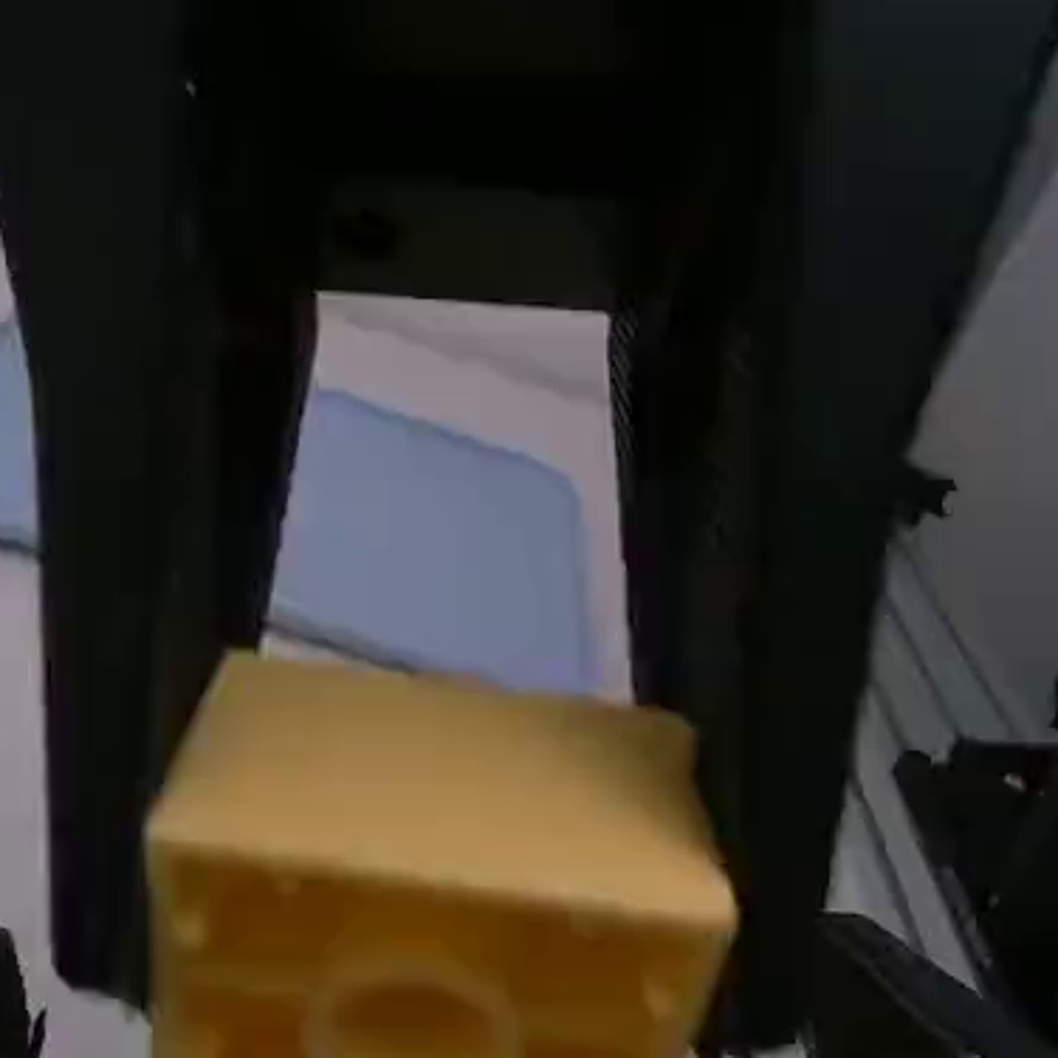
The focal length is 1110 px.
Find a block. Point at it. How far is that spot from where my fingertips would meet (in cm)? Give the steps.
Where the fingertips would meet: at (419, 980), depth ~ 9.5 cm
Block: at (441, 907), depth ~ 5.9 cm
Ahead = object depth - fingertip depth = 5.9 - 9.5 = -3.6 cm
Right of the fingertips ~ 0.1 cm
Down from the fingertips ~ -1.7 cm
Straight-line distance = sqrt(ahead**2 + right**2 + down**2) = sqrt((-3.6)**2 + 0.1**2 + (-1.7)**2) = 4.0 cm
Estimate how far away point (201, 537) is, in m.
0.069
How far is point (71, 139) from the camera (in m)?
0.061
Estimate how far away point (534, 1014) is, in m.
0.062
